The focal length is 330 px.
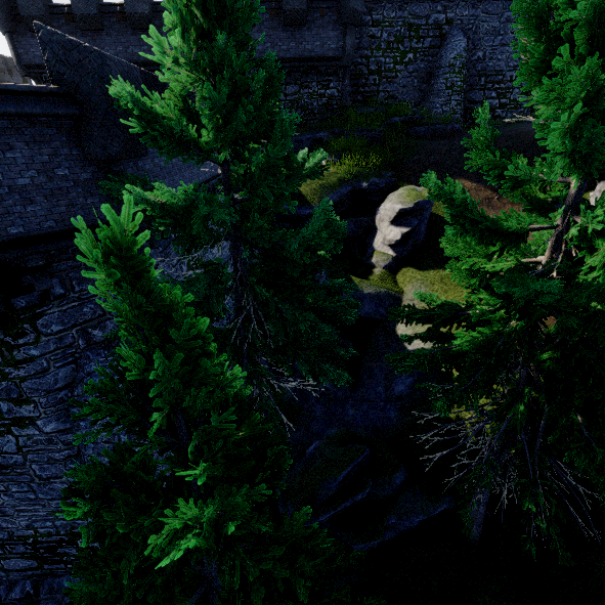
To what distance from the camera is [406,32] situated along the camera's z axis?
22.5 meters

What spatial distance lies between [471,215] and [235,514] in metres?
5.12

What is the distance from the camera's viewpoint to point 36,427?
838 centimetres

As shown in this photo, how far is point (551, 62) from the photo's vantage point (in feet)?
13.3

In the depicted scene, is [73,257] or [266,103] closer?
[266,103]

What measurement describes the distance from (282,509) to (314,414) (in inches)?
143

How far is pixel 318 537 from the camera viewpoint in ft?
11.7

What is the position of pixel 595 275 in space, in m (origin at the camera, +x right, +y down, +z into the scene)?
(3.98, -0.36, 4.51)

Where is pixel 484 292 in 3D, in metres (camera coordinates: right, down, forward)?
(3.85, -0.22, 6.99)

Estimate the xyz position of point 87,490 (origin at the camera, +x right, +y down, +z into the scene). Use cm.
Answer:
(-198, 173, 299)

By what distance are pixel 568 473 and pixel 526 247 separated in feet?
16.3

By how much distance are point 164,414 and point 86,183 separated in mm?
6141

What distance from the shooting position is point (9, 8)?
18.7m

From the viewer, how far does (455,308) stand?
6652 millimetres

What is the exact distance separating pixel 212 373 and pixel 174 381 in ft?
1.19

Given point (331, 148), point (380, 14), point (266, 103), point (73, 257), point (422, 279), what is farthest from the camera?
point (380, 14)

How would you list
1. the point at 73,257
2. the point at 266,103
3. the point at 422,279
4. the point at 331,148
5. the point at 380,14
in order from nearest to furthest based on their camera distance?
the point at 266,103, the point at 73,257, the point at 422,279, the point at 331,148, the point at 380,14

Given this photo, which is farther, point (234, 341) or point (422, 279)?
point (422, 279)

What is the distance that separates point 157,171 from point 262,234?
4.72 meters

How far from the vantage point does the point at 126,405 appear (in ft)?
11.3

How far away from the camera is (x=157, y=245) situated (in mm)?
9785

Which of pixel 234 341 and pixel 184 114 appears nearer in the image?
pixel 184 114

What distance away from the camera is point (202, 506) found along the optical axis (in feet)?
9.50
